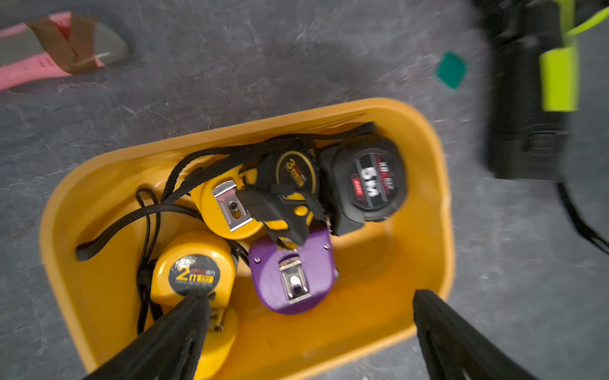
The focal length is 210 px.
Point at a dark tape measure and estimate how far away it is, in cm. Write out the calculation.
Pixel: (364, 189)
Opposite edges: (348, 140), (376, 221)
Span in the image = sqrt((376 - 348)^2 + (221 - 140)^2) = 86 px
True span: about 6.4 cm
Distance from the camera = focal length * true span / span in the image = 210 * 6.4 / 86 = 15.6 cm
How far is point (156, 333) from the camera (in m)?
0.07
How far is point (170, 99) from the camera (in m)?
0.17
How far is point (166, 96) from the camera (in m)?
0.17
